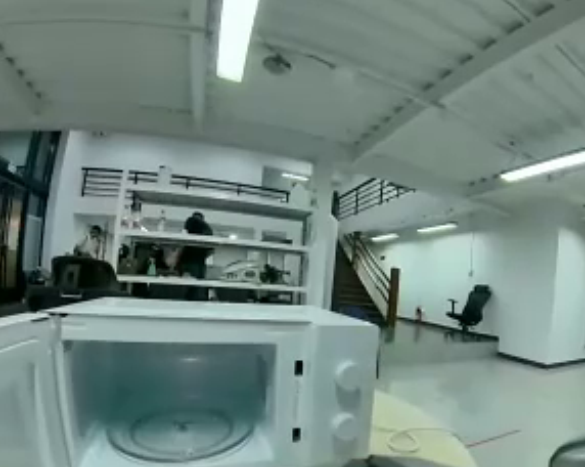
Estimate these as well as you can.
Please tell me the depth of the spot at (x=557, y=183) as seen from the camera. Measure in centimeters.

359cm

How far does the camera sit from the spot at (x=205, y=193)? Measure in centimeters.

315cm

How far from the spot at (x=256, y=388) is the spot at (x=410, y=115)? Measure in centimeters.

314cm

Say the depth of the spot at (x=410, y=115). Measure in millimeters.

3017mm

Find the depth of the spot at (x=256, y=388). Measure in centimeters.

57cm

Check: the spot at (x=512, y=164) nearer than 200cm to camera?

no

